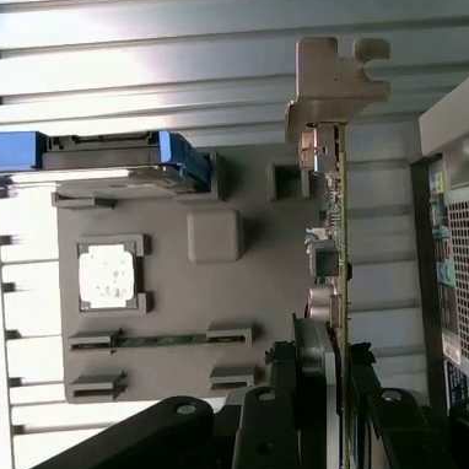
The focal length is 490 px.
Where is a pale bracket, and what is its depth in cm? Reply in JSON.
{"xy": [334, 87], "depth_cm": 13.3}
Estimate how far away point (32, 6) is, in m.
0.419
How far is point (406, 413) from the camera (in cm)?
10.1
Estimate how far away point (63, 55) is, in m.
0.416
